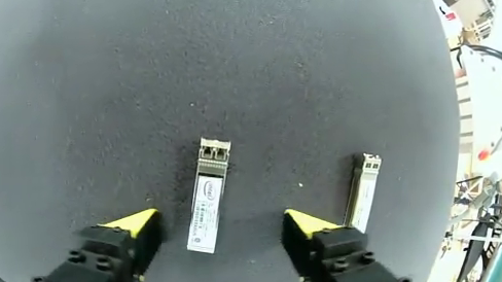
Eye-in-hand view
the small silver optical module @ x=209, y=208 aperture needed:
0.013 m
